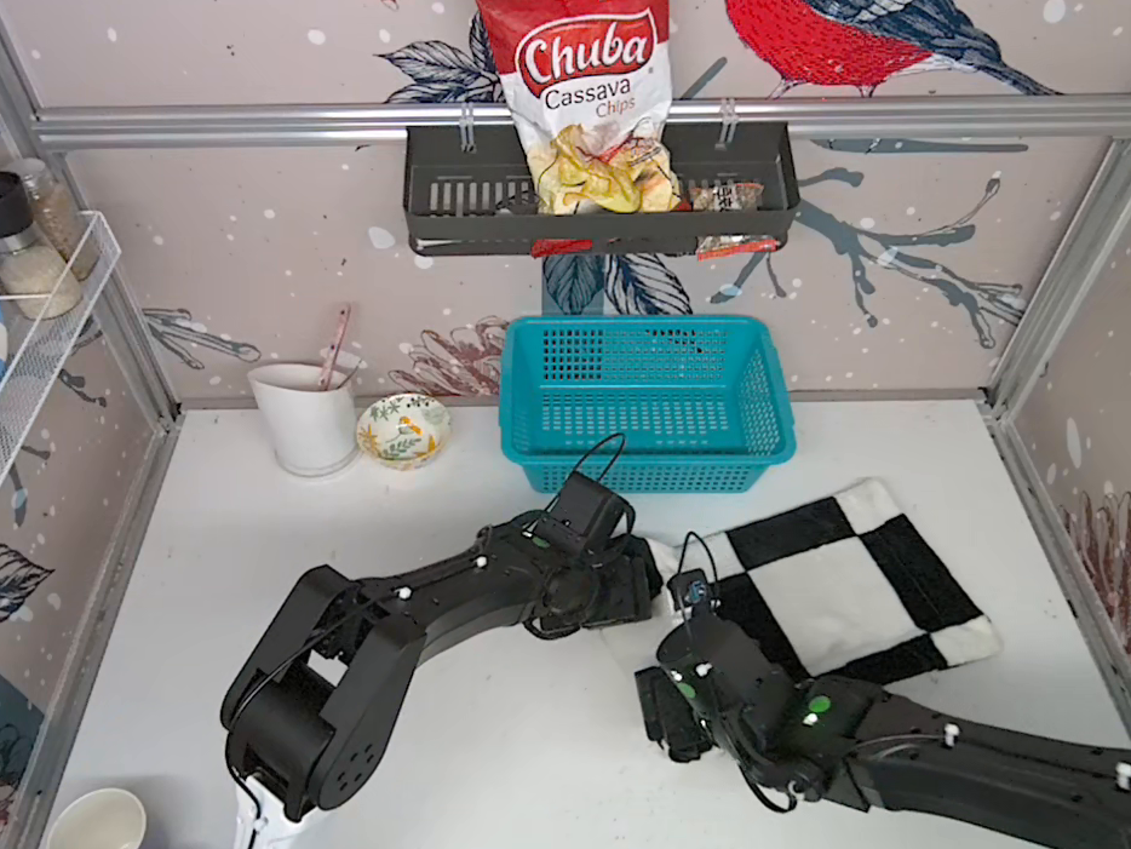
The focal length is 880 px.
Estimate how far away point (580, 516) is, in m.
0.797
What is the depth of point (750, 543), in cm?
106.5
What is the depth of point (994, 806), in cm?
51.5
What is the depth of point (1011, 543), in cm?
108.4
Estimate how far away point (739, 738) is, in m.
0.663
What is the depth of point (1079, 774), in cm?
49.2
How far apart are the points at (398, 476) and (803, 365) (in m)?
0.579
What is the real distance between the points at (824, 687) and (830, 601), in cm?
39.5
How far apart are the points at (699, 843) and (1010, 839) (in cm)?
37.9
